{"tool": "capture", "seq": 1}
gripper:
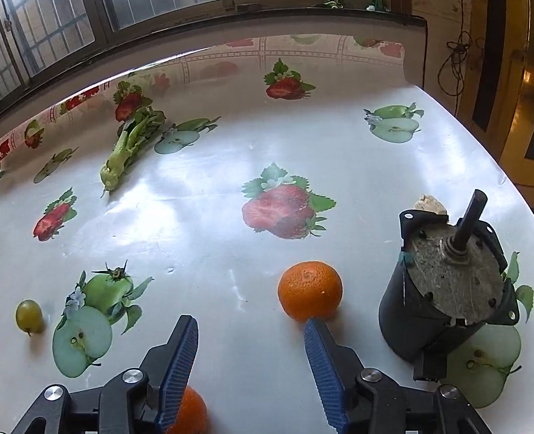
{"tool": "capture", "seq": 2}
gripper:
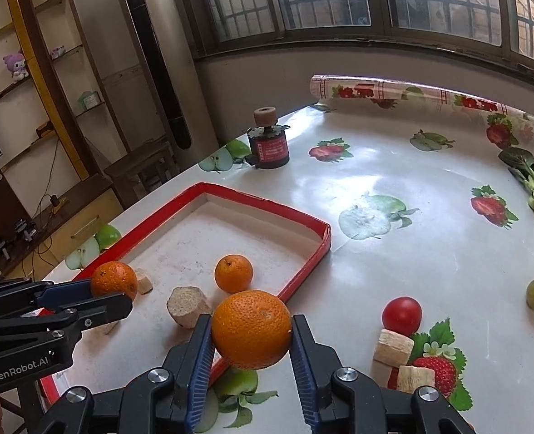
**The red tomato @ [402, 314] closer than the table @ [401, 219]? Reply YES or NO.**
YES

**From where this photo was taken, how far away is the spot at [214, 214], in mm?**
Maybe 357 mm.

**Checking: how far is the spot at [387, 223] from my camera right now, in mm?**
About 293 mm.

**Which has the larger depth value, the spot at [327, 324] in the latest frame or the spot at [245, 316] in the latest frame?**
Probably the spot at [327, 324] in the latest frame.

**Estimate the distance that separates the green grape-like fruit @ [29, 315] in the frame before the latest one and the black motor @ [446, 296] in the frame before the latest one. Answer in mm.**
My estimate is 267 mm.

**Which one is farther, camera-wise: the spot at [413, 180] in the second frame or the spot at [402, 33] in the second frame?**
It's the spot at [402, 33] in the second frame.

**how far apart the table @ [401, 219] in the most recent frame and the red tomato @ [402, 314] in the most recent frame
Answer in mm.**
About 143 mm, straight-line.

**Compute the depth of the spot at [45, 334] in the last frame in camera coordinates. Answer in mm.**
Roughly 93 mm.

